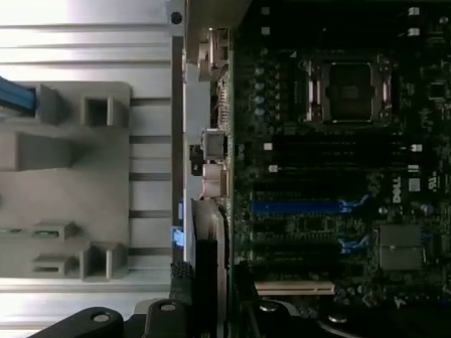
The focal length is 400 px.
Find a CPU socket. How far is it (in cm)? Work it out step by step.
Pixel: (349, 86)
Edges: (307, 88), (390, 88)
Apparent span = 390 − 307 = 83 px
Real span ≈ 8.5 cm
Distance from the camera = focal length × real span ÷ apparent span = 400 × 8.5 ÷ 83 = 41.0 cm
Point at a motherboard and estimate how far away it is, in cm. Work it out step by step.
Pixel: (351, 106)
Edges: (345, 304), (357, 7)
Apparent span = √((357 − 345)² + (304 − 7)²) = 297 px
Real span ≈ 30.2 cm
Distance from the camera = focal length × real span ÷ apparent span = 400 × 30.2 ÷ 297 = 40.7 cm
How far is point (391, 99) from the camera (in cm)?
40.1
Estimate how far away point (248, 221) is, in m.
0.40
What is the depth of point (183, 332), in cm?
9.3
